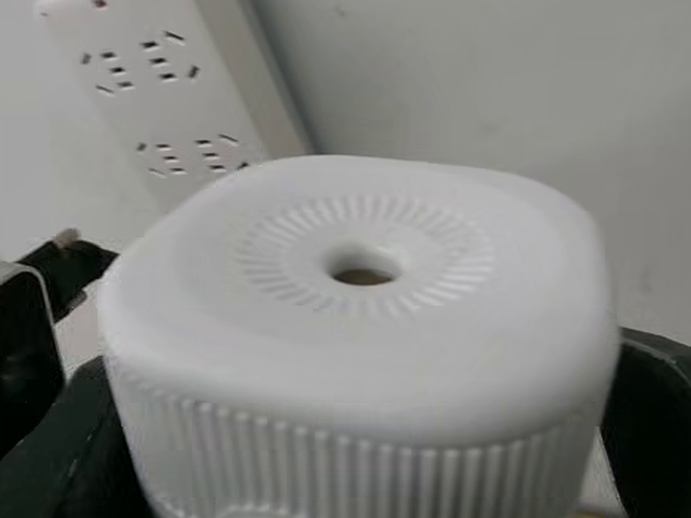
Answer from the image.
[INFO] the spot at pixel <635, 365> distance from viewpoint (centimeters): 8
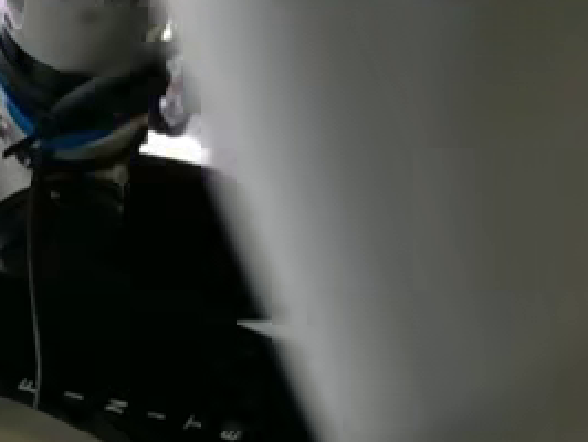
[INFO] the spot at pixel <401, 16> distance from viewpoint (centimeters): 10
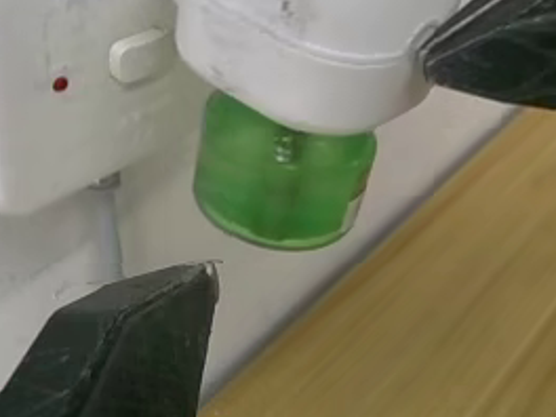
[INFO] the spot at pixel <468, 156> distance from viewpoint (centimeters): 52
